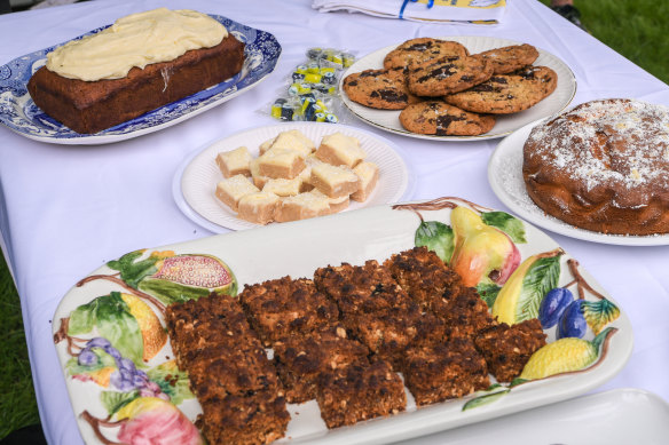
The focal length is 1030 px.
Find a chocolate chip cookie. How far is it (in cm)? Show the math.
Position in the image: (508, 92)
Opposite edges: (449, 103), (557, 79)
Apparent span = sqrt((557 - 449)^2 + (103 - 79)^2) = 111 px
Real span ≈ 9.5 cm
Distance = focal length * real span / apparent span = 1030 * 9.5 / 111 = 88.2 cm
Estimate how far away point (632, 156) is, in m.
0.71
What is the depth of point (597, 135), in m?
0.74
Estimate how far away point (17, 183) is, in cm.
84.1
